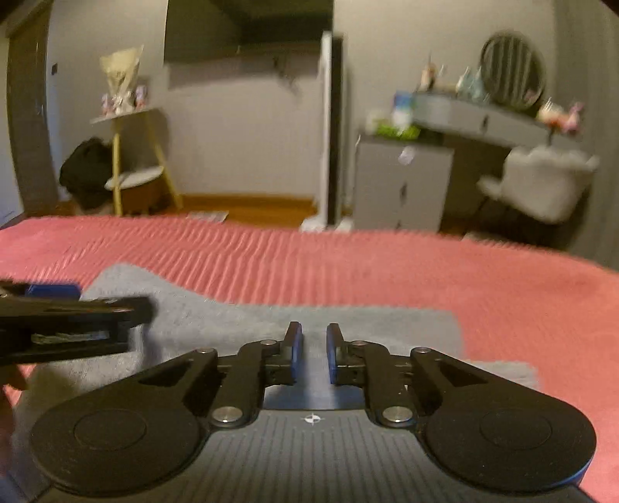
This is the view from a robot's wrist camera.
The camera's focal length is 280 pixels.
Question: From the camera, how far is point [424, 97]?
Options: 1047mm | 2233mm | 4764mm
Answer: 1047mm

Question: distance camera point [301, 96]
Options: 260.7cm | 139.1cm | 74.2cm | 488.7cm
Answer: 139.1cm

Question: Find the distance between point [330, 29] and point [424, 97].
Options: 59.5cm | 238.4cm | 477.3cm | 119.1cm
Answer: 59.5cm

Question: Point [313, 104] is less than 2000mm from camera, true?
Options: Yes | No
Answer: Yes

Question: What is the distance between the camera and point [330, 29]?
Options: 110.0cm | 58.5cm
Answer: 110.0cm

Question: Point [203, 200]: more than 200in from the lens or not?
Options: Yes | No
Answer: No

